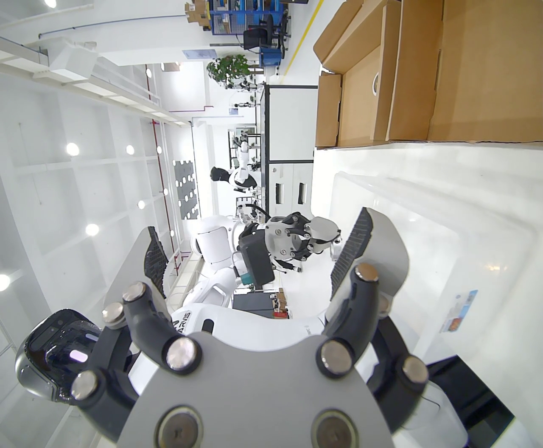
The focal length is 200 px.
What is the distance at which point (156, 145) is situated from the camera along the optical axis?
6194 millimetres

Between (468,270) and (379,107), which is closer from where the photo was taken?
(468,270)

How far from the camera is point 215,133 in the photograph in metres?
6.108

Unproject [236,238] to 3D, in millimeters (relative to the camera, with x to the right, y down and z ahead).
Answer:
(-46, 37, 381)

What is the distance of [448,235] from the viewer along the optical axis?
0.272 m

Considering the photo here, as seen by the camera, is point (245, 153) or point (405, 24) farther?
point (245, 153)

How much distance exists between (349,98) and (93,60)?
4.568 metres

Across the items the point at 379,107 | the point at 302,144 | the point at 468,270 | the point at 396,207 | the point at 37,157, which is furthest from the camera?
the point at 37,157

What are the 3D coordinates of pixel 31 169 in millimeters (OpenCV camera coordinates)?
(-3459, -756, 2922)

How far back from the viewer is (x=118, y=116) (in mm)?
4723

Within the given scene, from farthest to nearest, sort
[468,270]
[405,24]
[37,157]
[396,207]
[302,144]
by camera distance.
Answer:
[37,157]
[302,144]
[396,207]
[405,24]
[468,270]

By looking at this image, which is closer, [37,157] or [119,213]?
[37,157]

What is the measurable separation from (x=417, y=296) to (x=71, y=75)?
475.7 cm

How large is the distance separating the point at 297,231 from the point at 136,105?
227.11 inches

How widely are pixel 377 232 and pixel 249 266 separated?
0.203 m

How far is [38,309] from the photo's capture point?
299.7cm

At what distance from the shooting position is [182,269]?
6.905 meters

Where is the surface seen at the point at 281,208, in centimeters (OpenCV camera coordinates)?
(11.7, -5.5, 114.3)

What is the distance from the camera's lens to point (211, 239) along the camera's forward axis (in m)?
0.409

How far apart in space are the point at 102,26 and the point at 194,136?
3172mm

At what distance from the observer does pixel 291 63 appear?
11.295ft

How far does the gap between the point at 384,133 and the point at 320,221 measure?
0.190 m

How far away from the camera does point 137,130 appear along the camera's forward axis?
537.3 centimetres
